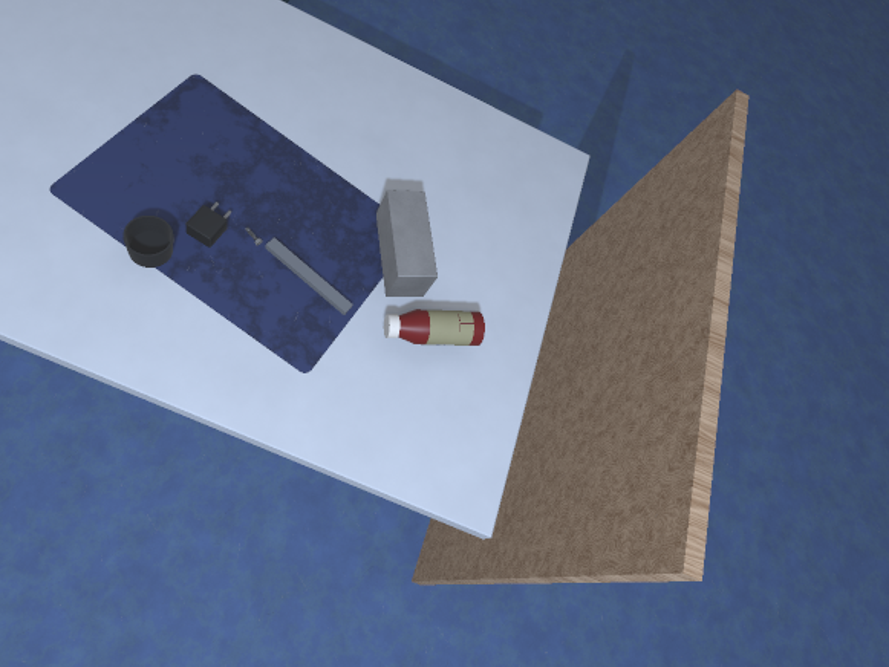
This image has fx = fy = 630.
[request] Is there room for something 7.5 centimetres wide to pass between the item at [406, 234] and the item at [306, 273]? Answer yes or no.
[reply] No
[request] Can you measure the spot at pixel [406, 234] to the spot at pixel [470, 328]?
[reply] 14.4 centimetres
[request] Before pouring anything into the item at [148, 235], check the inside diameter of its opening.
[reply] 5.0 centimetres
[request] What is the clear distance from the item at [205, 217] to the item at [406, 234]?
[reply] 19.3 centimetres
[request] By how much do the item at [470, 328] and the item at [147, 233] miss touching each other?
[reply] 26.8 centimetres
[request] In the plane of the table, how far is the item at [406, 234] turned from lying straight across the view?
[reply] 81°
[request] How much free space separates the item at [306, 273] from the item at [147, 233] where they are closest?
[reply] 10.9 centimetres
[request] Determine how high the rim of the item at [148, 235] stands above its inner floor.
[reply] 3.1 centimetres
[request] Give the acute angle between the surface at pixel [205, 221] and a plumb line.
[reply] 90°
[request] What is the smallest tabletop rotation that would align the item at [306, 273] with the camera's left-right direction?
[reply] 36°
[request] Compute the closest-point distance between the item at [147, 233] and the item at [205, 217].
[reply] 1.9 centimetres
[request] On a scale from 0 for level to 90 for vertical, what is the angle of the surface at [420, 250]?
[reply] 0°
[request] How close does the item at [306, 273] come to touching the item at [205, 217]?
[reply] 5.3 centimetres
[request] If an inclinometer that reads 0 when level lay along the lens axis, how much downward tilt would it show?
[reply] 61°
